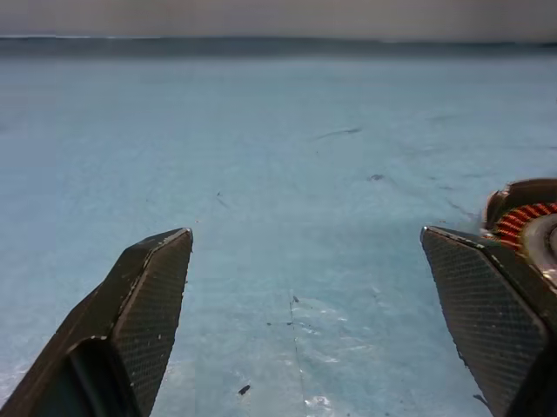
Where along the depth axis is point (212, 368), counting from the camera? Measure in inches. ~6.2 inches
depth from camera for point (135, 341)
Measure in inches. ~2.6 inches
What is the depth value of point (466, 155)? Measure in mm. ~298 millimeters
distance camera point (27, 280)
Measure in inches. ~7.6 inches
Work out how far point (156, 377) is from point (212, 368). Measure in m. ~0.091 meters
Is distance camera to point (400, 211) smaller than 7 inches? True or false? false
